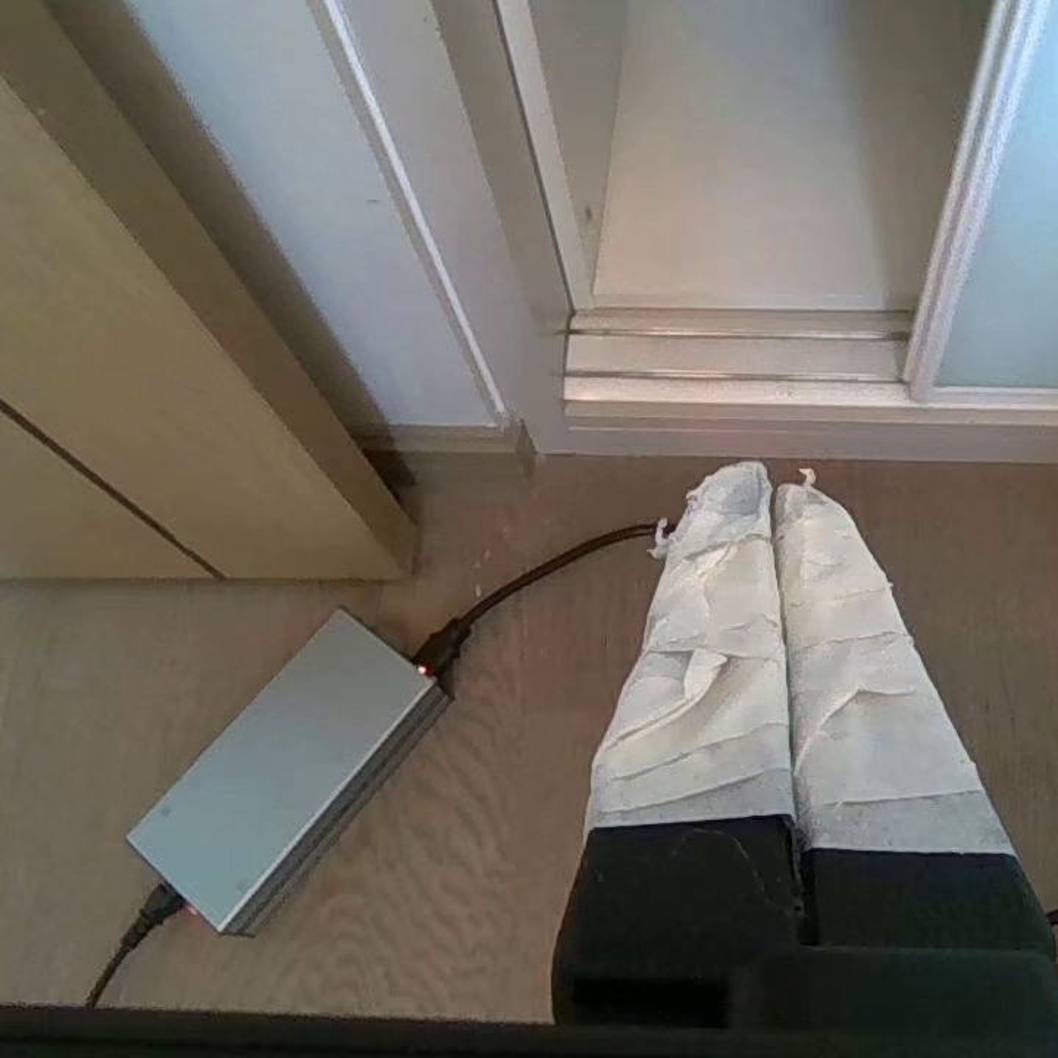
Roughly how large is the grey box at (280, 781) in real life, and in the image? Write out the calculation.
Real size ≈ 21.4 cm
Edge pixels: (179, 897), (396, 651)
Size in pixels = √((396 − 179)² + (897 − 651)²) = 328 px
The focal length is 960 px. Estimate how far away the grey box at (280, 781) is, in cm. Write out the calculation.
Distance = focal length × real size / size in pixels = 960 × 21.4 / 328 = 62.6 cm
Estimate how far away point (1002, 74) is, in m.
0.48
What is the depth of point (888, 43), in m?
0.92
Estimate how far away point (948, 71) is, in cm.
88.5
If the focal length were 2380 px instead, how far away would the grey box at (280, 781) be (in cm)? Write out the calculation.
Distance = focal length × real size / size in pixels = 2380 × 21.4 / 328 = 155.3 cm
